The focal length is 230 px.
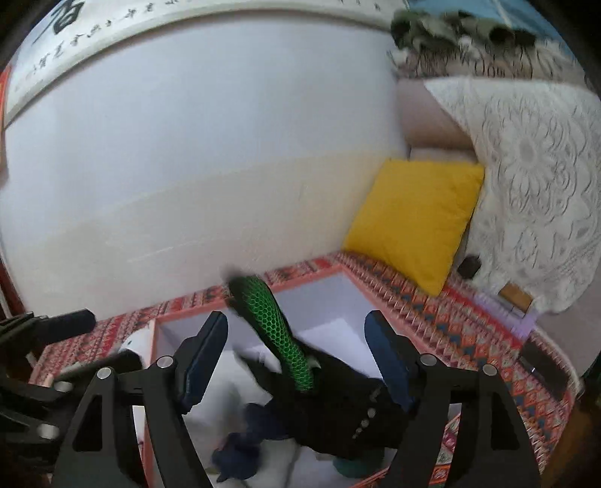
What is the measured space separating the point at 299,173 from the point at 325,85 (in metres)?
0.297

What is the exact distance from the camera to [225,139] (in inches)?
21.08

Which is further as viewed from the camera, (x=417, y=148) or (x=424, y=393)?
(x=417, y=148)

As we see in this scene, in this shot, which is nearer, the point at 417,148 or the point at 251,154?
the point at 251,154

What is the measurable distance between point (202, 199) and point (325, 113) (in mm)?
433

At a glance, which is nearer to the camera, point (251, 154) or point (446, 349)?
point (446, 349)

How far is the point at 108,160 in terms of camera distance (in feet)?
1.435

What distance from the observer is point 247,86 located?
493 mm

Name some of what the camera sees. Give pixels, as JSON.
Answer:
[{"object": "green honeycomb strip", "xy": [277, 327]}, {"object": "lilac comb", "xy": [504, 304]}]

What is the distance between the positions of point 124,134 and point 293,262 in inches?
25.44

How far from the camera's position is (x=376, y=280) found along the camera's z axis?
55.9cm

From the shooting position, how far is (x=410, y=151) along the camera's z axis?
2.350ft

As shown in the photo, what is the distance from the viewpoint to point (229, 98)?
49.2 cm

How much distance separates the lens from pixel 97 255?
1.683ft

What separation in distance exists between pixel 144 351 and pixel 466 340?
55.6 cm

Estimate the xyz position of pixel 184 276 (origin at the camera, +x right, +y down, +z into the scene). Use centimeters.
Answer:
(-33.2, 6.1, 63.4)

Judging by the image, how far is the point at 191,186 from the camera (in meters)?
0.552

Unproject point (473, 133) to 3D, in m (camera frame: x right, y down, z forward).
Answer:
(0.483, -0.333, 0.422)
